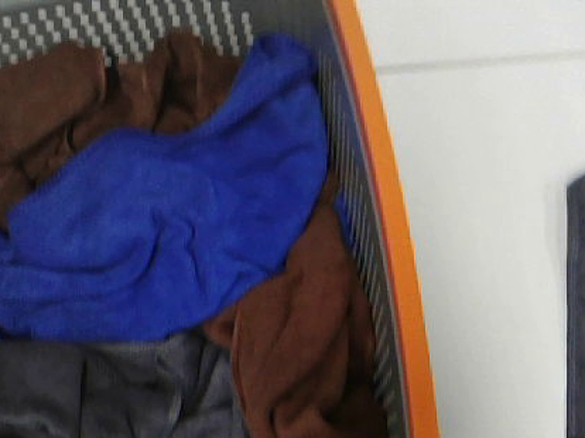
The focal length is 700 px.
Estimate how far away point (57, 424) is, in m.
0.379
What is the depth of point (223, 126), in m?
0.402
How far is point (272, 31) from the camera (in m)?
0.416
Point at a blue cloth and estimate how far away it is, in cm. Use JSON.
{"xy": [153, 229], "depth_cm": 42.0}
